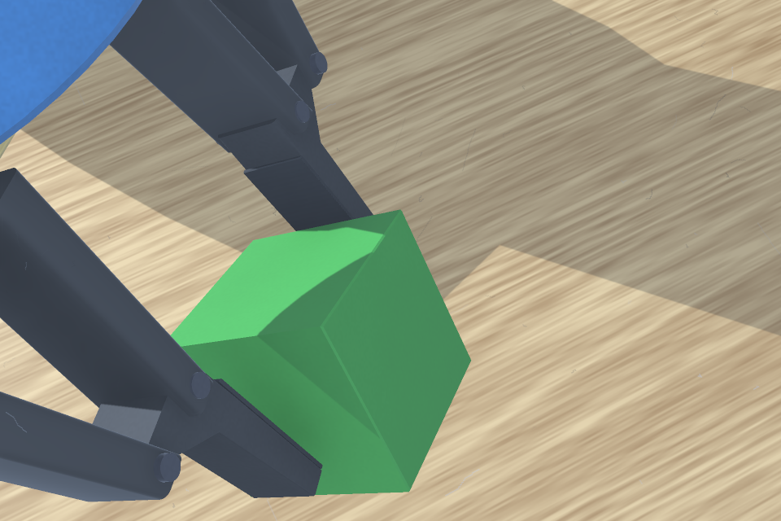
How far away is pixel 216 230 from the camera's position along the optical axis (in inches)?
13.02

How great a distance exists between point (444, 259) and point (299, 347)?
148 millimetres

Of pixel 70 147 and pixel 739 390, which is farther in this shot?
pixel 70 147

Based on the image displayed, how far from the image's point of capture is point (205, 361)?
194 millimetres

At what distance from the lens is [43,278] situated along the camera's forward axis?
14.3 centimetres

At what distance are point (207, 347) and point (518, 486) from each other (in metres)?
0.133

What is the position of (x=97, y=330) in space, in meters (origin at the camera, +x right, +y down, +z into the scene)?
(-0.045, 0.011, 0.150)

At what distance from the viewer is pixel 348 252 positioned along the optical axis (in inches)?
7.87

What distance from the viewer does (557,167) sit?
13.37 inches

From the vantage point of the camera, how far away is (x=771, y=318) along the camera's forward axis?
1.025 ft

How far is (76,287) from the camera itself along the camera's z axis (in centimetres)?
14.3

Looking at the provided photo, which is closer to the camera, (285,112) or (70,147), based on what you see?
(285,112)

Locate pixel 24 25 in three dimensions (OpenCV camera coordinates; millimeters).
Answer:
(-46, -30, 122)

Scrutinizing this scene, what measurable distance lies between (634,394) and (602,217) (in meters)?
0.063

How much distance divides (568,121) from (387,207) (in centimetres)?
7.4

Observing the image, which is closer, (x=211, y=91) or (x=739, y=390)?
(x=211, y=91)

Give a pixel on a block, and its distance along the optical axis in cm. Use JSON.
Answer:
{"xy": [337, 347], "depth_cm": 18.0}

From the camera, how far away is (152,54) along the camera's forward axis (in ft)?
0.607
